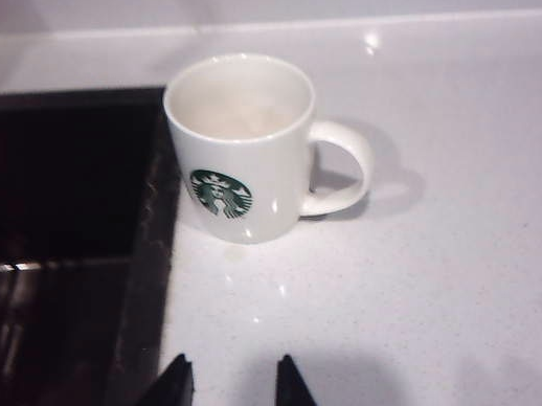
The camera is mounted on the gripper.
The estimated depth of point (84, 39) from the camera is 50 cm.
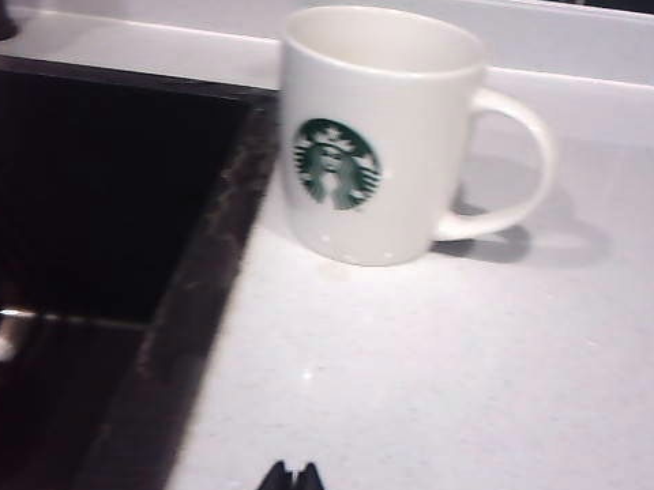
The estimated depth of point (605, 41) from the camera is 49 cm.
